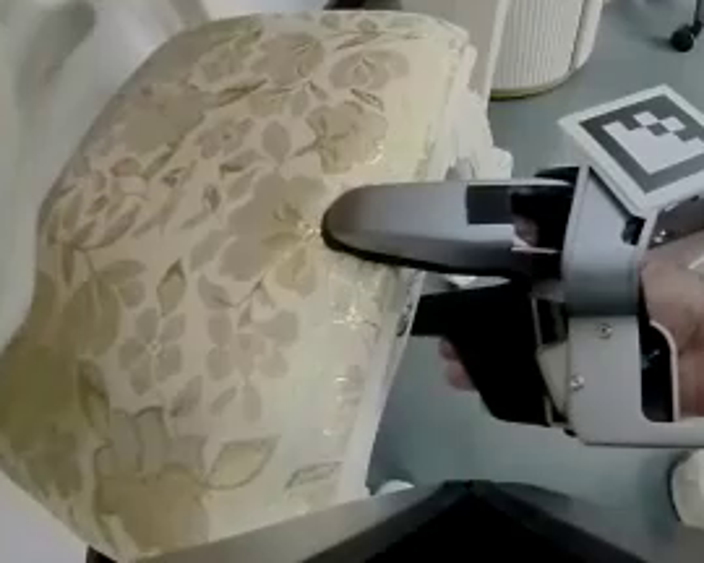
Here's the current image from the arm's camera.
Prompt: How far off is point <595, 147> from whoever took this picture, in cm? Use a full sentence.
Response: In camera coordinates, point <595, 147> has a depth of 13.7 cm.

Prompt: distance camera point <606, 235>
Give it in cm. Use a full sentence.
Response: From the lens, point <606, 235> is about 12.1 cm away.

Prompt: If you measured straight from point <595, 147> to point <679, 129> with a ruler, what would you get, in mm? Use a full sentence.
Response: The vector from point <595, 147> to point <679, 129> has a length of 42 mm.

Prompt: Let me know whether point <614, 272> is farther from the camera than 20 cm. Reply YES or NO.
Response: NO

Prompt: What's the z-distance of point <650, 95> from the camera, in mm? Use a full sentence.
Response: Relative to the camera, point <650, 95> sits at a depth of 141 mm.

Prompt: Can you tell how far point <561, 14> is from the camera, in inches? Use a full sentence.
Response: The depth of point <561, 14> is 21.4 in.

